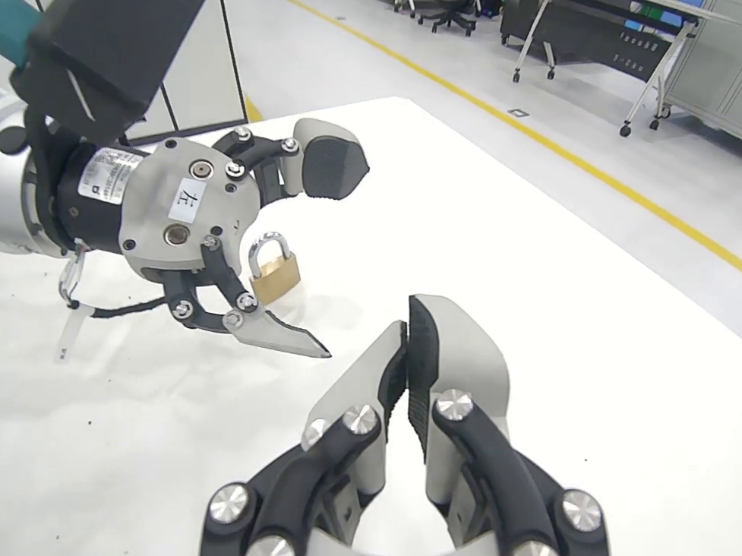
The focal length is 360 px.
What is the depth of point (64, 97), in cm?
10.7
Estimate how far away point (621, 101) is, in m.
2.75
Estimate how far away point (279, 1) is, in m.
3.87
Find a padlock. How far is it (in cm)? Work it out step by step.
Position in the image: (278, 277)
Opposite edges: (250, 276), (294, 254)
Size in pixels = √((294 - 250)² + (276 - 254)²) = 49 px
Physical size ≈ 4.1 cm
Depth = focal length × physical size / size in pixels = 360 × 4.1 / 49 = 30.1 cm
